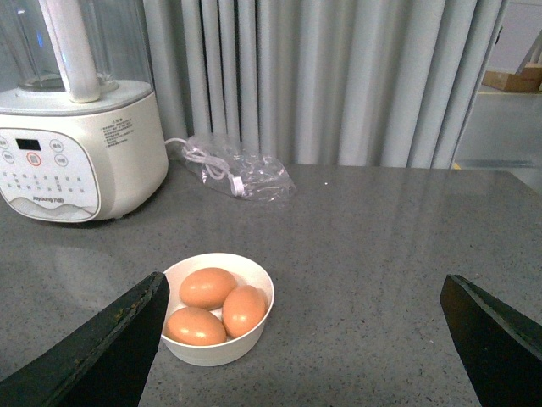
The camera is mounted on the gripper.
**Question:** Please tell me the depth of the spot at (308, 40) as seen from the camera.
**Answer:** 57.9 cm

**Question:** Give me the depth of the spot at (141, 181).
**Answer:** 49.7 cm

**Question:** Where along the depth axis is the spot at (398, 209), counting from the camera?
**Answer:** 54.5 cm

